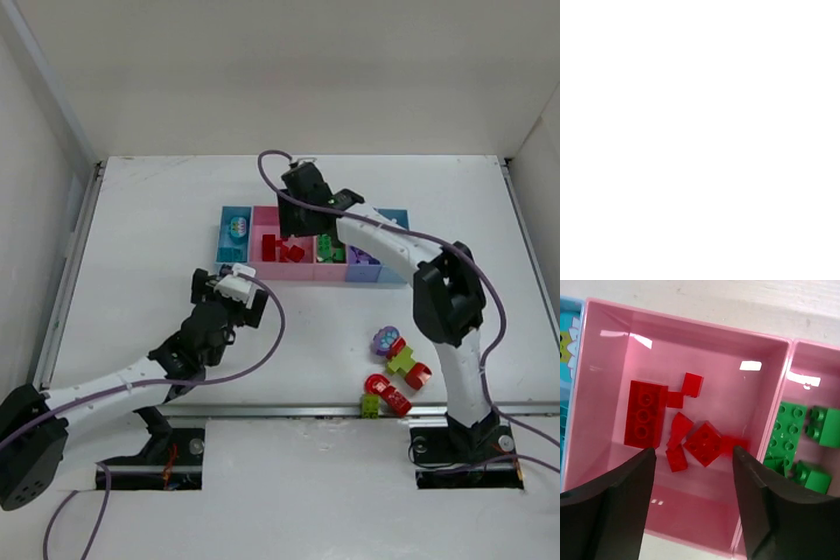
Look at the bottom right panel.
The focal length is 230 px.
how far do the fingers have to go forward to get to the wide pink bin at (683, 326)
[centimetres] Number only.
8.4
